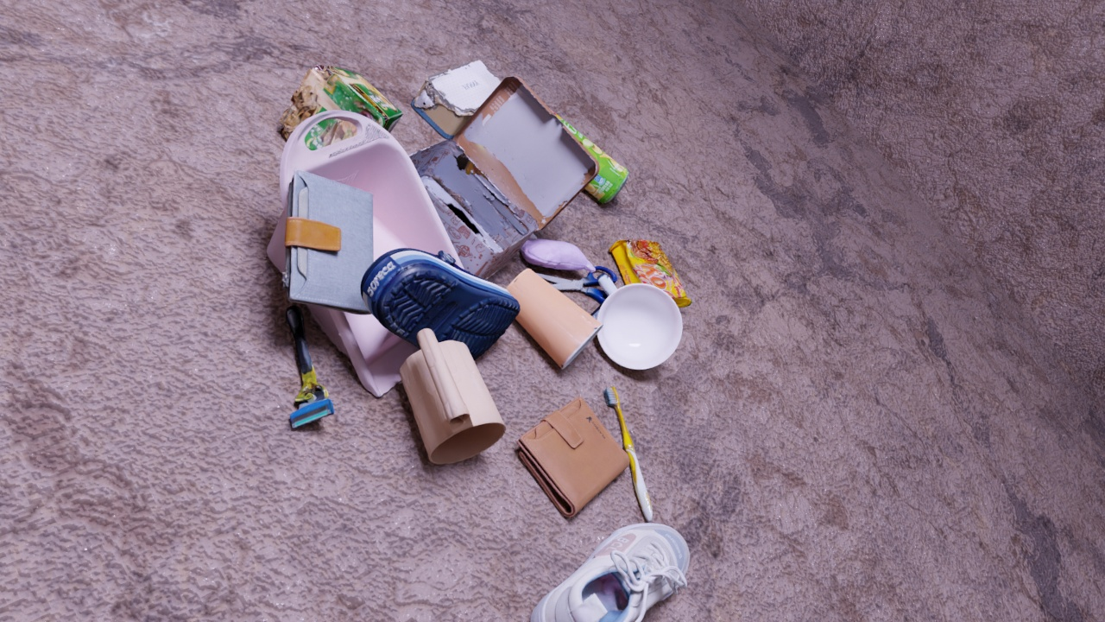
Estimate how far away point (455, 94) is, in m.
1.214
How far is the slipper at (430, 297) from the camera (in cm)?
85.6
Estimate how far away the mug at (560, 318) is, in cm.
102.2
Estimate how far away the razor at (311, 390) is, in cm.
79.2
